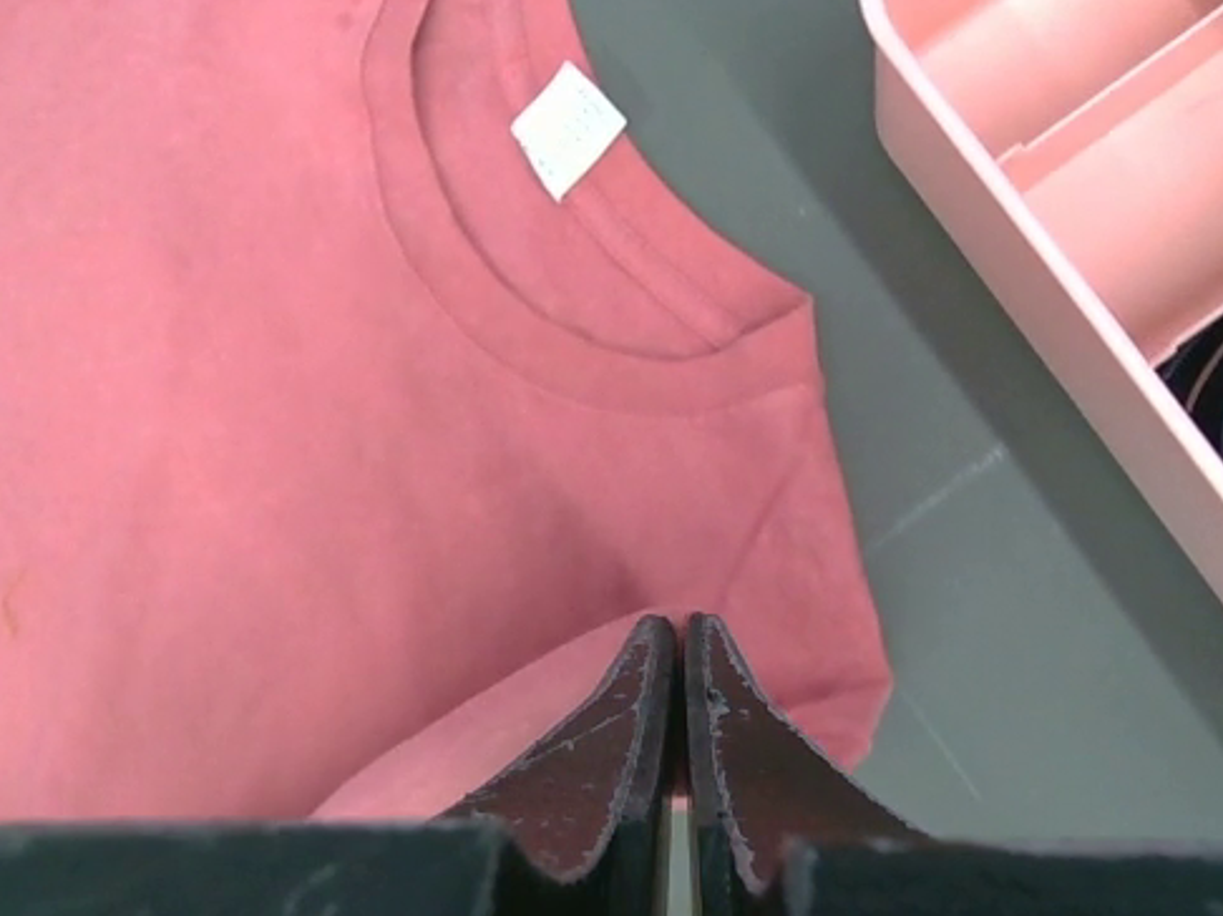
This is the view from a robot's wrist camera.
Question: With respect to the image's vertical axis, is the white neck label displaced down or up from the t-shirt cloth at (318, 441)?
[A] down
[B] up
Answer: B

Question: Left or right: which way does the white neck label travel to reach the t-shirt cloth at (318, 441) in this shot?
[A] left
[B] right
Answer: A

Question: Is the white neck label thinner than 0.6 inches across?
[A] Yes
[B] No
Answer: B

